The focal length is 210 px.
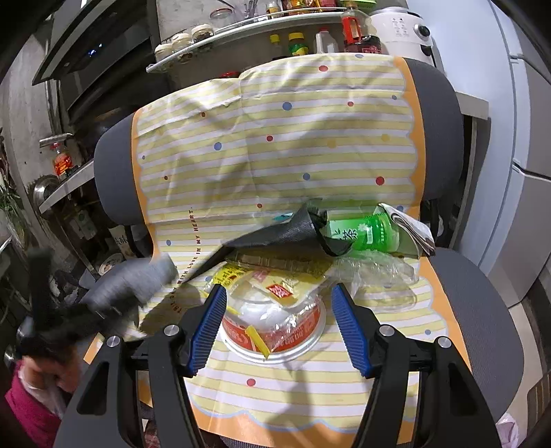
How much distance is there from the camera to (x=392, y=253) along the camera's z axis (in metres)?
0.324

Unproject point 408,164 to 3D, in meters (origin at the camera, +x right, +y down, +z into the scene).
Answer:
(0.216, -0.117, 0.288)

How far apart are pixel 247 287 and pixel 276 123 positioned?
9.79 inches

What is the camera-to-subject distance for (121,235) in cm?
96.5

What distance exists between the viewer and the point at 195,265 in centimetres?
40.1

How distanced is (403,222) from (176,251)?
1.520 ft

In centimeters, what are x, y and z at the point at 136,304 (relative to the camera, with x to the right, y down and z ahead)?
(-17.3, 8.5, 20.8)

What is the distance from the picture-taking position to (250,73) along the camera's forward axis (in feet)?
0.921

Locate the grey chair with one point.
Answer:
(482,303)

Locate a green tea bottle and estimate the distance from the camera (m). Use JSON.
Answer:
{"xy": [364, 234], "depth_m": 0.307}

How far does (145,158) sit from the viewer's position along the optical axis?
37.7cm

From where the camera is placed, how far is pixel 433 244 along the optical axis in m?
0.300

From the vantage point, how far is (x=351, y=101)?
0.892ft

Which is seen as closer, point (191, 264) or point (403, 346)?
point (403, 346)

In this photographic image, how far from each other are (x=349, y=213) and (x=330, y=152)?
0.110 m

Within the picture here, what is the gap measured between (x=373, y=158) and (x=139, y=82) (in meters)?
1.025

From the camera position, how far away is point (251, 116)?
0.987ft

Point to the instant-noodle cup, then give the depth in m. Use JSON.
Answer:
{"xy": [275, 327], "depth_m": 0.190}

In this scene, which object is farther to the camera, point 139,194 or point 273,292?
point 139,194

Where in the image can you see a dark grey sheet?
(282, 231)

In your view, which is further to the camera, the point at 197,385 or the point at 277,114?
the point at 277,114
